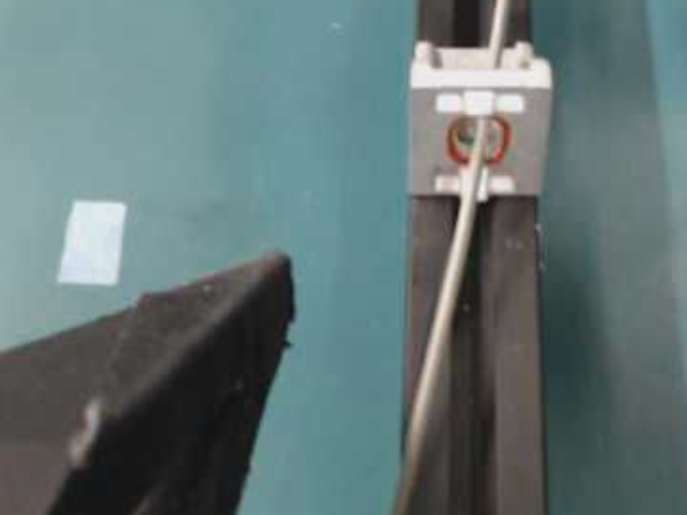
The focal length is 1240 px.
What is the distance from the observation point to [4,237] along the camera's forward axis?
0.760 ft

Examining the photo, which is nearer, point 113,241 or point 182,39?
point 113,241

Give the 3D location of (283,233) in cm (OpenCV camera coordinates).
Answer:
(-1.1, -0.4, 22.9)

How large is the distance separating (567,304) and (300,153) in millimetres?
59

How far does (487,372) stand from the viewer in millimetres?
173

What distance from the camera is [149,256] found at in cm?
22.8

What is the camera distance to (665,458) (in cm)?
20.2

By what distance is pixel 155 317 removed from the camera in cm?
11.6

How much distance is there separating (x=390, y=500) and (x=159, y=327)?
0.097 m

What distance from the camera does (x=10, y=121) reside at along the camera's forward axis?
0.806 feet

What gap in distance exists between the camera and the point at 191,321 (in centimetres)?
11.5

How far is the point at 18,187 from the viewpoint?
0.237 metres

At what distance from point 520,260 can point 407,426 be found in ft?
0.101

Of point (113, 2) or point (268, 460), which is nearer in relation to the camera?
point (268, 460)

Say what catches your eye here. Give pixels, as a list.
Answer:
- wire (466, 222)

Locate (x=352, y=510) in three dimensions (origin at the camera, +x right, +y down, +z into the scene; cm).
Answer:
(0.1, 4.1, 20.1)

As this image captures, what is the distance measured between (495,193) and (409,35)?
0.075 m

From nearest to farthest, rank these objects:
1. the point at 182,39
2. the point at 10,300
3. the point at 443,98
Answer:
the point at 443,98 → the point at 10,300 → the point at 182,39
